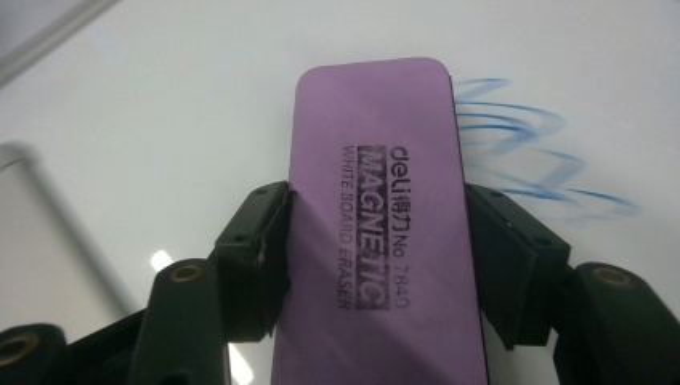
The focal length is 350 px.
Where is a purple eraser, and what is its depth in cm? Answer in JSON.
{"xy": [379, 326], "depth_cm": 7.5}
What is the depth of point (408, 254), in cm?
7.8
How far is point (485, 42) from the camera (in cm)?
14.9
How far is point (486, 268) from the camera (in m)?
0.076
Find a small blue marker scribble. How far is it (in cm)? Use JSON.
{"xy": [510, 164], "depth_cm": 12.7}
